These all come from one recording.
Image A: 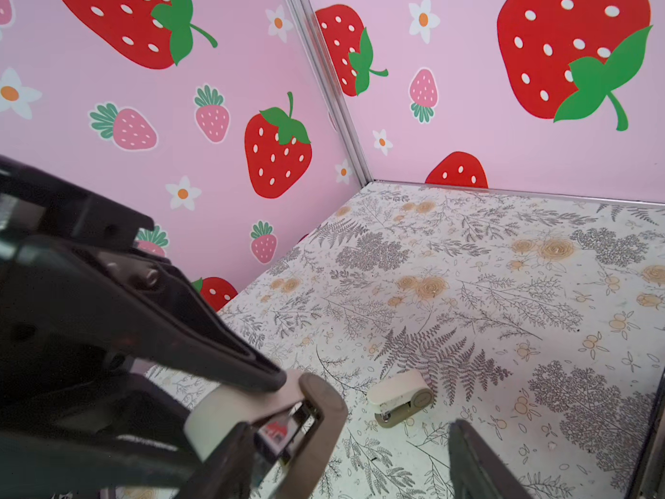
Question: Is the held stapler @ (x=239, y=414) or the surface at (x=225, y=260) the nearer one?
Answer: the held stapler @ (x=239, y=414)

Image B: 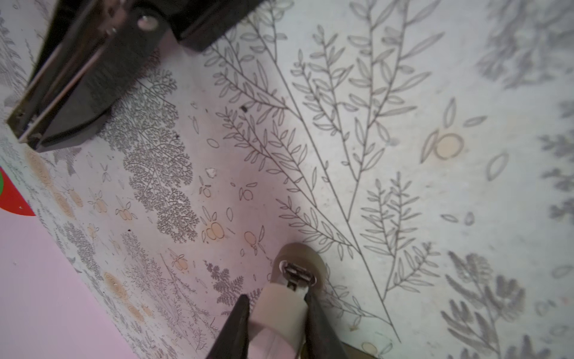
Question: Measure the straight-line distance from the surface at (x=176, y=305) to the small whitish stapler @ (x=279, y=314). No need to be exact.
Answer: 0.17 meters

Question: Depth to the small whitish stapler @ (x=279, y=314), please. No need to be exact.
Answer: 0.08 meters

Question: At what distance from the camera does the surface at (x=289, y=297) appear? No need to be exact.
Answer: 0.08 meters

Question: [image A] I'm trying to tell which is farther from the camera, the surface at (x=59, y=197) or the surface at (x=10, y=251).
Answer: the surface at (x=59, y=197)

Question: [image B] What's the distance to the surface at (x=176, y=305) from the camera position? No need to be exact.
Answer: 0.20 meters

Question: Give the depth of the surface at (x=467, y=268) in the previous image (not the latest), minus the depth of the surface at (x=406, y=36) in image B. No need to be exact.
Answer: 0.40 meters

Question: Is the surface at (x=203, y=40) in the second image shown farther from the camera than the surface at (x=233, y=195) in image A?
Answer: no

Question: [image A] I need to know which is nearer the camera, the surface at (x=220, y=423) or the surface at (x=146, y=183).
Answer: the surface at (x=220, y=423)

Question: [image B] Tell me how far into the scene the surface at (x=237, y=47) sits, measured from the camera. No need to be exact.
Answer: 0.08 meters

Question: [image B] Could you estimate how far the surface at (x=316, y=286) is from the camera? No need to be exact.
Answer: 0.10 meters

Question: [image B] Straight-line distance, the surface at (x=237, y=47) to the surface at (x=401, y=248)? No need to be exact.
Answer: 0.10 meters

